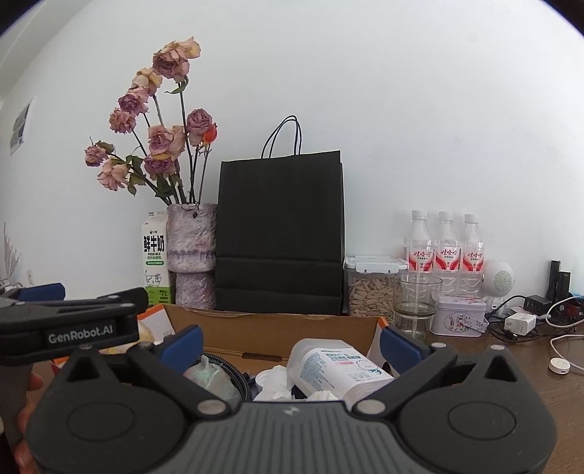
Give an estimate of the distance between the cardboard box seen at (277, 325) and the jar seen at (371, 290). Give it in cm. Roughly 19.8 cm
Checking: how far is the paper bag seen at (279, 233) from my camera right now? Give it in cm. Roughly 50.0 cm
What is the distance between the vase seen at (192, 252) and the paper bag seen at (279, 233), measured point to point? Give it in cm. Roughly 19.3 cm
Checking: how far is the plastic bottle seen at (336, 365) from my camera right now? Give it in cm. Roughly 19.7 cm
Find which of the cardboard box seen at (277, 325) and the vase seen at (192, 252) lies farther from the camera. The vase
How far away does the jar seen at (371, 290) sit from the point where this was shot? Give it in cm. Roughly 47.3 cm
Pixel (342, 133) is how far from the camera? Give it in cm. Roughly 54.7 cm
